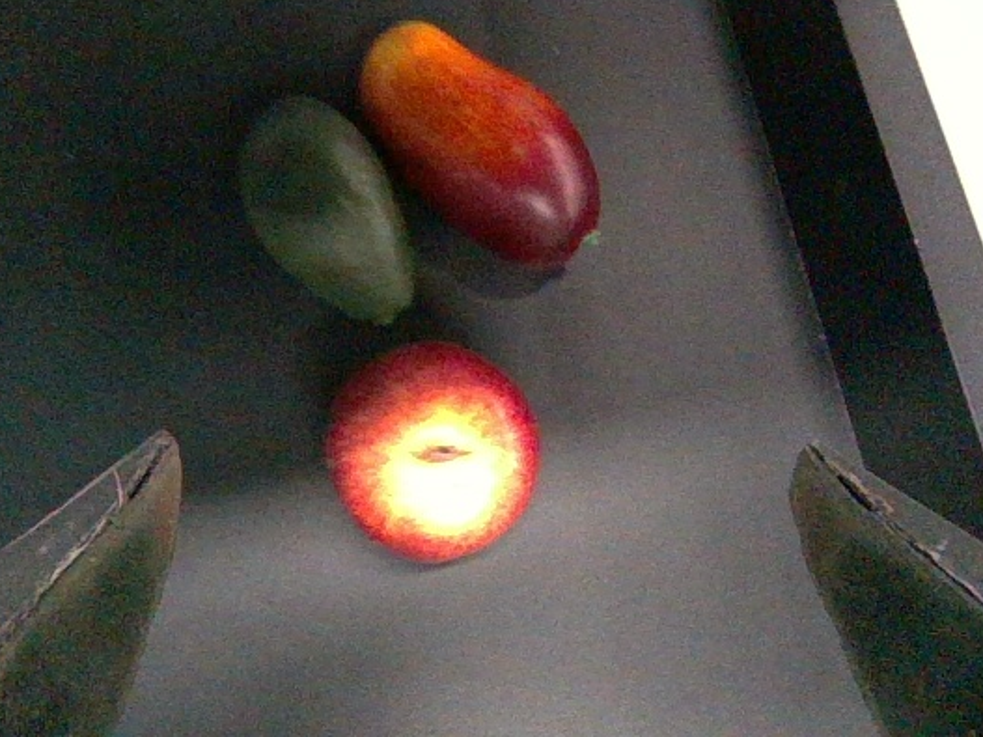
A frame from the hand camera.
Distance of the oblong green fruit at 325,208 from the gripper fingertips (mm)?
208mm
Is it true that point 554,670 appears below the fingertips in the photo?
yes
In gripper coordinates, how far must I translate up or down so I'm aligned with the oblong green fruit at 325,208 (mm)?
47mm down
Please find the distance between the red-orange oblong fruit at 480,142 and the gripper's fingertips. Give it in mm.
217mm
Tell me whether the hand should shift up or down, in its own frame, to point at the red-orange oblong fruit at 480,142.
down
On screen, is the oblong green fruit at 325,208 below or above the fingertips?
above
